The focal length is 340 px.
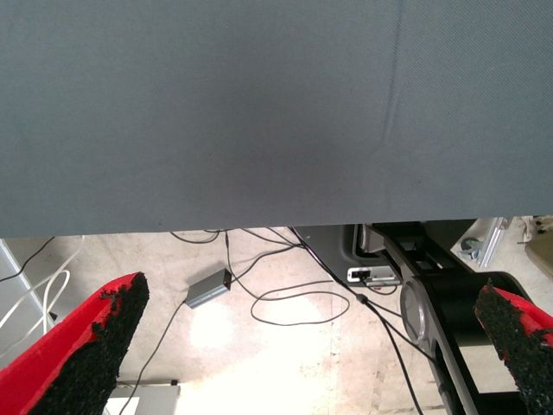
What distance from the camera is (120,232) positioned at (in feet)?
0.915

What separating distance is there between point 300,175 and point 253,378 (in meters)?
1.913

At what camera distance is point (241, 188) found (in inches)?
10.33

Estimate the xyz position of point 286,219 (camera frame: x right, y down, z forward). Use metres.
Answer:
(0.003, 0.006, 0.279)

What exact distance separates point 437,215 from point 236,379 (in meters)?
1.916

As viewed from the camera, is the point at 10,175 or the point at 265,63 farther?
the point at 10,175

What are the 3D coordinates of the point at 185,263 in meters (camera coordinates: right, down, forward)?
(-0.417, 0.221, 1.451)

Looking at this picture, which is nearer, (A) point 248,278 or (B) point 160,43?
(B) point 160,43

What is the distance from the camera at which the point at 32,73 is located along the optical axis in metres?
0.213

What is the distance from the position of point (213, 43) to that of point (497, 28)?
0.177 m

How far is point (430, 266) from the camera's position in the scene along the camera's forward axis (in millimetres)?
774

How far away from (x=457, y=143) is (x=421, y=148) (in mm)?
27

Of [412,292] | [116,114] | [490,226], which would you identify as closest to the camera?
[116,114]

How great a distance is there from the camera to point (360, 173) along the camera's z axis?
0.259m

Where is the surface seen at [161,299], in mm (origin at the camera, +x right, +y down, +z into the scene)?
(-562, 407, 1561)

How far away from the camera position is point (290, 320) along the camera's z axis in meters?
1.648

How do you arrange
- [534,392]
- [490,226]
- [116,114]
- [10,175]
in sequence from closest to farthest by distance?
[534,392] → [116,114] → [10,175] → [490,226]

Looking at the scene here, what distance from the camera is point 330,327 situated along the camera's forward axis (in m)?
1.680

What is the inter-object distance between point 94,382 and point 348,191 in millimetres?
223

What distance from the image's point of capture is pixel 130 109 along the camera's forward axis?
0.744 feet

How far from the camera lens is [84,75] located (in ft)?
0.703

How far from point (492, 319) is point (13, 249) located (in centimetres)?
111.8

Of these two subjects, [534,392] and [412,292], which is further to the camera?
[412,292]
